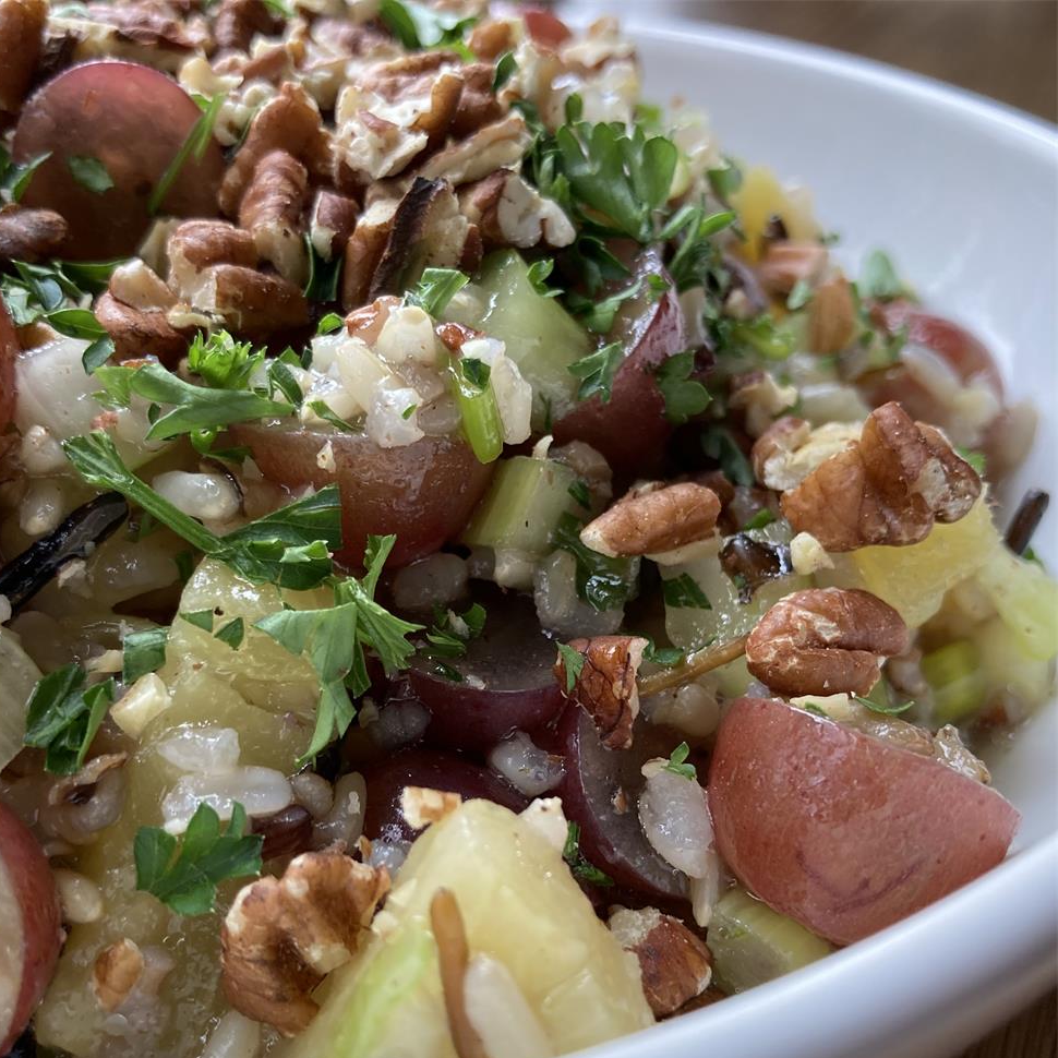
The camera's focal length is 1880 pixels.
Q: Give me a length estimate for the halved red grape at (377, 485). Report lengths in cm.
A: Probably 2.0 cm.
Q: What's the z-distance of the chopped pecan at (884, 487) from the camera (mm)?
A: It's roughly 157 mm from the lens.
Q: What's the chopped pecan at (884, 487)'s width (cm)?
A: Probably around 1.1 cm.
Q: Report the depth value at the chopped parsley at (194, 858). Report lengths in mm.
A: Somewhere near 136 mm.
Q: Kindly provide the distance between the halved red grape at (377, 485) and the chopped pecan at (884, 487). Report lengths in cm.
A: 4.3 cm or so.
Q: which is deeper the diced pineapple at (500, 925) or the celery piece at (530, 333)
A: I'd go with the celery piece.
